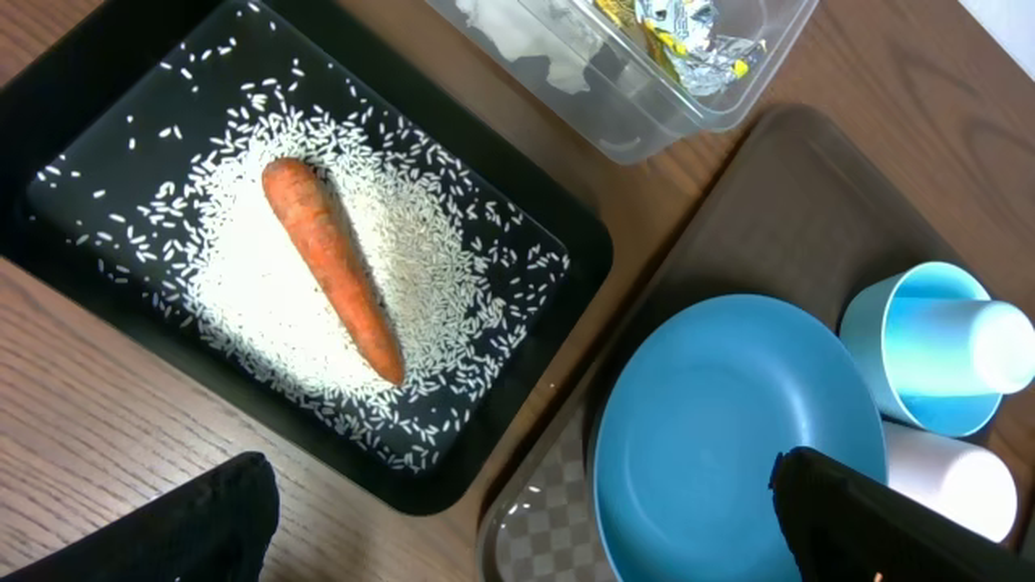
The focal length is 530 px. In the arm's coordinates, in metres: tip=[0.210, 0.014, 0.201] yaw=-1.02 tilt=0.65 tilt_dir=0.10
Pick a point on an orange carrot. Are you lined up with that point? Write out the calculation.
Orange carrot: at (303, 209)
Going straight down, the gripper lands at: (400, 396)
Error right in the picture ≈ -0.054 m
Error up in the picture ≈ 0.094 m
Picture right, in the arm's axes = (cos(yaw), sin(yaw)) = (cos(-1.02), sin(-1.02)) = (0.523, -0.852)
Picture up, in the arm's axes = (-sin(yaw), cos(yaw)) = (0.852, 0.523)
Move = error right × picture right + error up × picture up = -0.054 × (0.523, -0.852) + 0.094 × (0.852, 0.523) = (0.052, 0.095) m
Target = tip + move = (0.210, 0.014) + (0.052, 0.095) = (0.262, 0.109) m
Distance to move = √(0.052² + 0.095²) = 0.108 m
Lined up (within 0.02 m)? 0.108 ≥ 0.02, so no
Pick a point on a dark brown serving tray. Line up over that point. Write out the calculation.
Dark brown serving tray: at (806, 228)
Going straight down, the gripper lands at: (400, 396)
Error right in the picture ≈ 0.290 m
Error up in the picture ≈ 0.119 m
Picture right, in the arm's axes = (cos(yaw), sin(yaw)) = (cos(-1.02), sin(-1.02)) = (0.523, -0.852)
Picture up, in the arm's axes = (-sin(yaw), cos(yaw)) = (0.852, 0.523)
Move = error right × picture right + error up × picture up = 0.290 × (0.523, -0.852) + 0.119 × (0.852, 0.523) = (0.253, -0.185) m
Target = tip + move = (0.210, 0.014) + (0.253, -0.185) = (0.463, -0.171) m
Distance to move = √(0.253² + (-0.185)²) = 0.313 m
Lined up before the move (within 0.02 m)? 0.313 ≥ 0.02, so no
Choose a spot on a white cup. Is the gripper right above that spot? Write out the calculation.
White cup: at (958, 340)
Going straight down, the gripper lands at: (400, 396)
Error right in the picture ≈ 0.321 m
Error up in the picture ≈ 0.034 m
Picture right, in the arm's axes = (cos(yaw), sin(yaw)) = (cos(-1.02), sin(-1.02)) = (0.523, -0.852)
Picture up, in the arm's axes = (-sin(yaw), cos(yaw)) = (0.852, 0.523)
Move = error right × picture right + error up × picture up = 0.321 × (0.523, -0.852) + 0.034 × (0.852, 0.523) = (0.197, -0.256) m
Target = tip + move = (0.210, 0.014) + (0.197, -0.256) = (0.407, -0.242) m
Distance to move = √(0.197² + (-0.256)²) = 0.323 m
Lined up (within 0.02 m)? 0.323 ≥ 0.02, so no
